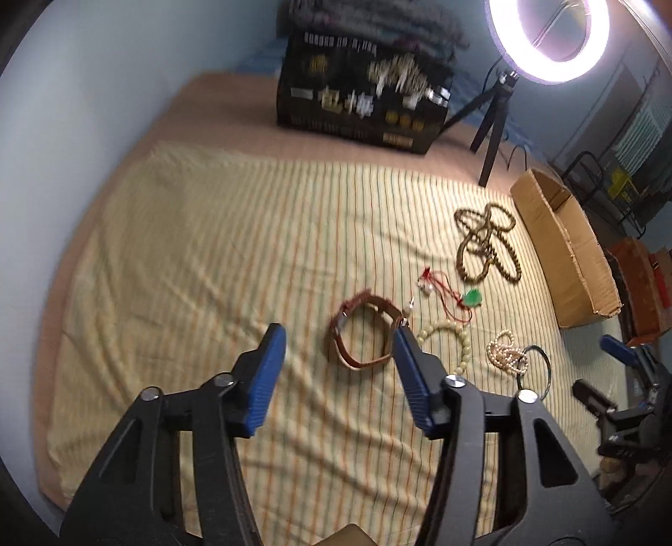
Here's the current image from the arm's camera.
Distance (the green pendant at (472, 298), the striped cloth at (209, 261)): 254 mm
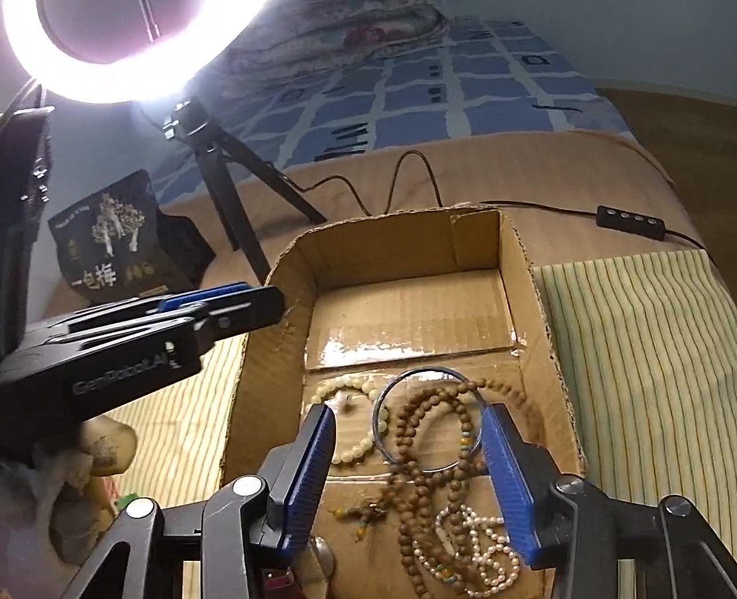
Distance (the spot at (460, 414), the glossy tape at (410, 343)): 64 mm
